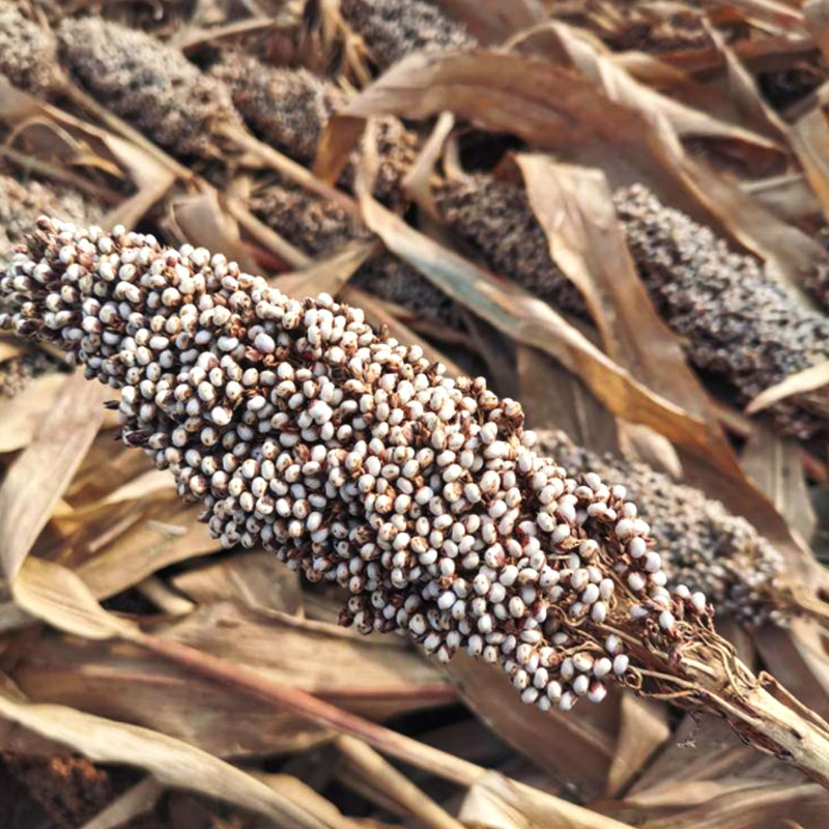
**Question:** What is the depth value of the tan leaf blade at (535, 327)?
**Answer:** 34.2 centimetres.

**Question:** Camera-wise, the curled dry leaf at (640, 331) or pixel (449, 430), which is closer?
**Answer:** Pixel (449, 430).

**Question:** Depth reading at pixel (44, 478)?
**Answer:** 32.0 centimetres.

